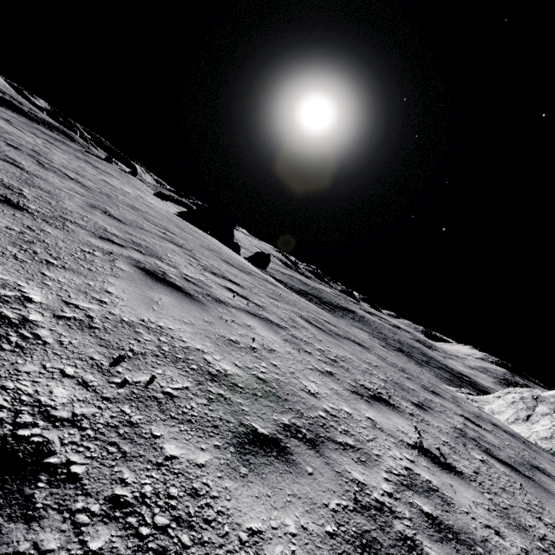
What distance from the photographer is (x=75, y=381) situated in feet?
4.86

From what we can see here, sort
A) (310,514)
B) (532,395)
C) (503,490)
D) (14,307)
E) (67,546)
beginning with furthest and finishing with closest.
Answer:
1. (532,395)
2. (503,490)
3. (14,307)
4. (310,514)
5. (67,546)

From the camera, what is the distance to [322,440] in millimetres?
2131

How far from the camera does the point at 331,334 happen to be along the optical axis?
7.07 m

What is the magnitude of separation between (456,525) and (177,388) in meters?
2.21

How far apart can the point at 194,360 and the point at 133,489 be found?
121 cm

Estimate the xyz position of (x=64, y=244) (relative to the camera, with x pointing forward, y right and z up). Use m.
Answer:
(3.33, -2.55, 0.40)

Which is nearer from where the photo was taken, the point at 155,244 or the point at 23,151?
the point at 155,244

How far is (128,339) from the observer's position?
2107 millimetres

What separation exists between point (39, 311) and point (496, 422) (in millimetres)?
10819

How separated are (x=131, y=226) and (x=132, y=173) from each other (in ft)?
182

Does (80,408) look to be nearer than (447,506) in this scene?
Yes

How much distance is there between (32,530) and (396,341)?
225 feet

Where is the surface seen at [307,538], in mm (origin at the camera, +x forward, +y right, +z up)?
(1295, 140, -1220)

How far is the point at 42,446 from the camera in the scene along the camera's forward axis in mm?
1098

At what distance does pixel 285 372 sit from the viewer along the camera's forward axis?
304 centimetres

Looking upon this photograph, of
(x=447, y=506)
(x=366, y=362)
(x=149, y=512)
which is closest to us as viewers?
(x=149, y=512)

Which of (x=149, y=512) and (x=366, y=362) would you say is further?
(x=366, y=362)

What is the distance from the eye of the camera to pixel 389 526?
1.64m

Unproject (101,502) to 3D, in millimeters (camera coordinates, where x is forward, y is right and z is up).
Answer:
(1017, -646, -824)

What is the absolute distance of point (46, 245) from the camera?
3.00 meters

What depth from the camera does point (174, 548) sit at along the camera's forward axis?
100 cm

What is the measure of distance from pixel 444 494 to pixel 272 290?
22.8 ft
